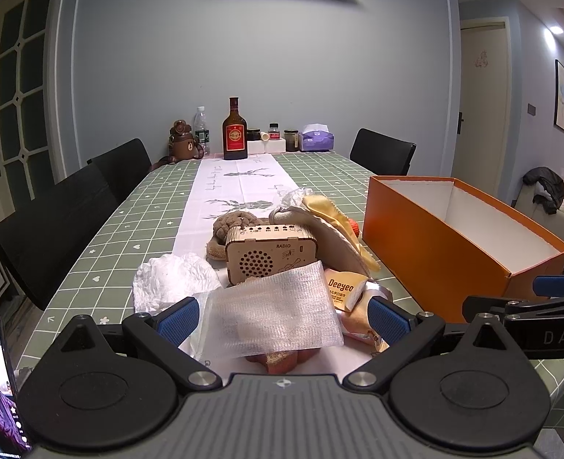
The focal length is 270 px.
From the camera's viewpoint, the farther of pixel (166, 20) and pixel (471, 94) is pixel (471, 94).
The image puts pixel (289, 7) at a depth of 95 centimeters.
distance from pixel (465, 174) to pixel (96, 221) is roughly 303 centimeters
